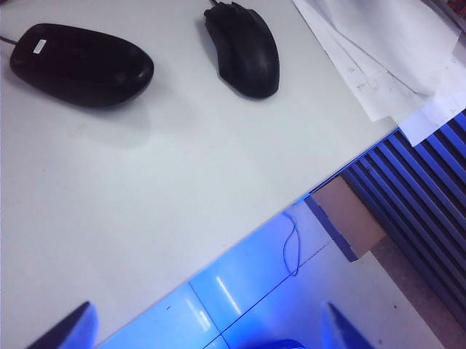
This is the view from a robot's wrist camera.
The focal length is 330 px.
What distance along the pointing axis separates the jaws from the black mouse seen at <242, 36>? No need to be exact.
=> roughly 11 inches
